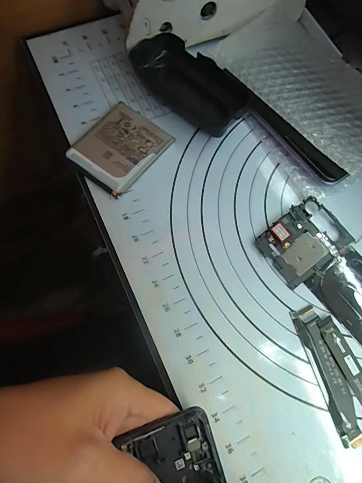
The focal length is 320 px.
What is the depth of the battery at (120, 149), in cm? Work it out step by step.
Opposite edges: (146, 118), (88, 178)
True size ≈ 7.1 cm
Size in pixels = √((146 - 88)² + (178 - 118)²) = 83 px
Distance = focal length × true size / size in pixels = 320 × 7.1 / 83 = 27.4 cm
